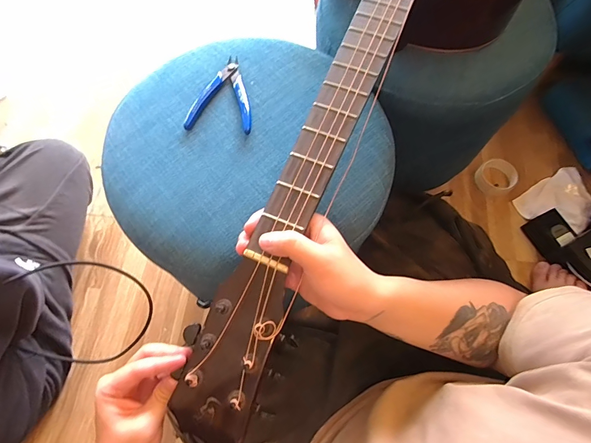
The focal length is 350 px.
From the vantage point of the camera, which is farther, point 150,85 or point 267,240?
point 150,85

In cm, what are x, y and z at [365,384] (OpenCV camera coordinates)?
(10.3, 24.0, 50.8)

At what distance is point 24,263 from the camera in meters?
0.61

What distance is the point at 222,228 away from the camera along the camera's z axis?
1.258ft

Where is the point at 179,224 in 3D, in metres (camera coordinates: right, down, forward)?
(-0.126, 0.004, 0.387)

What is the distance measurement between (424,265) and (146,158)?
41.5 centimetres

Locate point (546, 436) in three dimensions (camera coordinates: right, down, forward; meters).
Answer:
(0.176, 0.151, 0.238)

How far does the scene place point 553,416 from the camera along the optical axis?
247 millimetres

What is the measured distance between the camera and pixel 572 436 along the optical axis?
0.23 metres

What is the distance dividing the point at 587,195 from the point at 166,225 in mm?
884

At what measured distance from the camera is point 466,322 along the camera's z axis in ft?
1.25

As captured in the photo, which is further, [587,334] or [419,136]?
[419,136]

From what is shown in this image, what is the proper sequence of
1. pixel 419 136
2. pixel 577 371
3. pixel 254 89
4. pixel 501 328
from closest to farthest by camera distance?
pixel 577 371
pixel 501 328
pixel 254 89
pixel 419 136

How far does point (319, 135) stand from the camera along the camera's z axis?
1.156 ft

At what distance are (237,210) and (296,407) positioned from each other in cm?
31.2

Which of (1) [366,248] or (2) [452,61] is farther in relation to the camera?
(1) [366,248]

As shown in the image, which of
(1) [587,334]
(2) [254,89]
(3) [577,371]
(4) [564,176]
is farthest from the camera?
(4) [564,176]

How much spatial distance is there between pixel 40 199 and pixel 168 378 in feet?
1.63

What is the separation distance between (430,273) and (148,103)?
1.495ft

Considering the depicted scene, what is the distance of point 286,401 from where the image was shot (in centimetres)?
50.2

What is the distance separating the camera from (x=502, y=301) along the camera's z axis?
403 millimetres

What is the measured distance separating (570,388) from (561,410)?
0.02 m

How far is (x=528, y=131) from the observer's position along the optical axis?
840 mm
